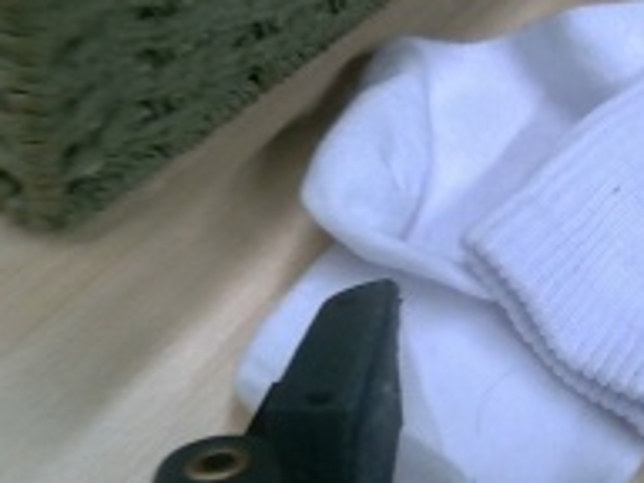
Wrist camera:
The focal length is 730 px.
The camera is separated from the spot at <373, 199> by 14.8 cm.
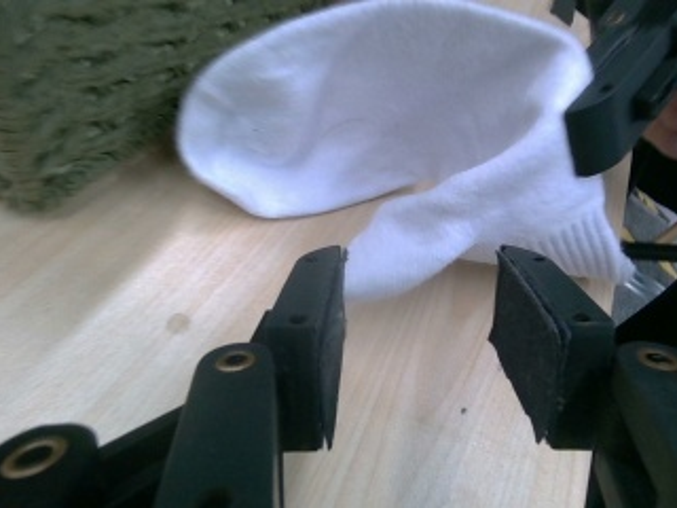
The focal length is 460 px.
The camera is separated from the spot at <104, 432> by 12.0 cm.
